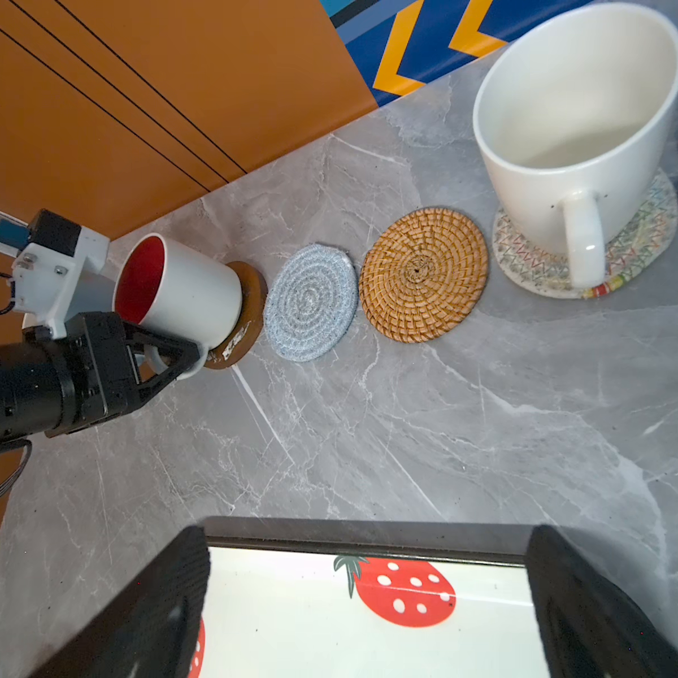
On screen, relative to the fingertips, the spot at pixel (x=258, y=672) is lower.
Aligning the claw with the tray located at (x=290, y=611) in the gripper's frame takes 2.2 in left and 7.8 in down.
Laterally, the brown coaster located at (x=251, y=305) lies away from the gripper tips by 4.5 in left.
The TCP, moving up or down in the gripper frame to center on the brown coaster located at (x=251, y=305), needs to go 2.5 in down.
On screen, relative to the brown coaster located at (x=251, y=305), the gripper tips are lower.
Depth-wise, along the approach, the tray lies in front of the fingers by 3.7 in.
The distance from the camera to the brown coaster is 14.7 in.
